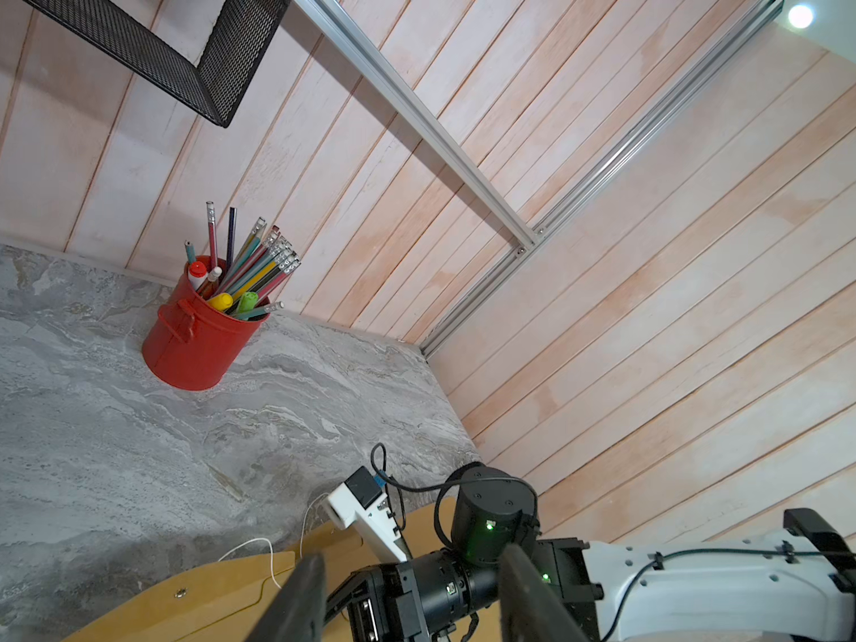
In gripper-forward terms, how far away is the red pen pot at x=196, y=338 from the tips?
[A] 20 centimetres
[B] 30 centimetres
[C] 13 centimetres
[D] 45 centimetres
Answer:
B
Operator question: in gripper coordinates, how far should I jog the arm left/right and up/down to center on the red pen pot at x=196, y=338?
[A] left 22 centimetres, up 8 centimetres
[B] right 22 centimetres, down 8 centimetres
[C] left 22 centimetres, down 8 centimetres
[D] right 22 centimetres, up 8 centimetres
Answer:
C
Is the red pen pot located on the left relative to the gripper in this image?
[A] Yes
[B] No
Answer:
A
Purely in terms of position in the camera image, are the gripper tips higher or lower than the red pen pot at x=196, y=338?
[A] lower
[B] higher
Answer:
A
